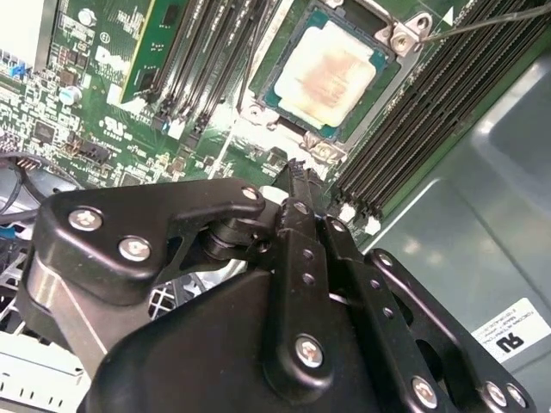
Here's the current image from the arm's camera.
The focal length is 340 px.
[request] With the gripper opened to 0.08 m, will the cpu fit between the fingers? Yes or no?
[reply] yes
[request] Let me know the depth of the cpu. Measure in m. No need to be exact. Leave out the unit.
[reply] 0.18
